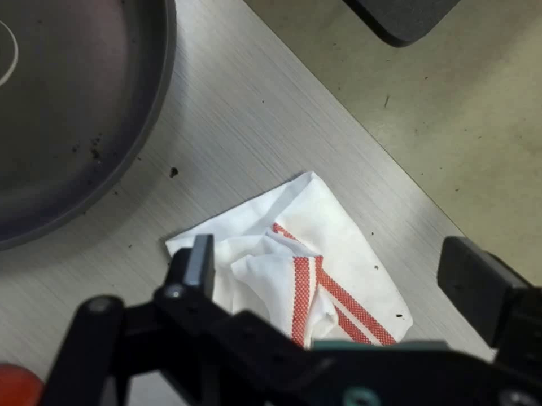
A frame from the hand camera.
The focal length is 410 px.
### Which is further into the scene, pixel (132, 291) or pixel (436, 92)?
pixel (436, 92)

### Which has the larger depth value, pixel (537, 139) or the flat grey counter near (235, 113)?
pixel (537, 139)

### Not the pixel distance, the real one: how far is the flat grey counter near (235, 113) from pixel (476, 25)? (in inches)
51.4 in

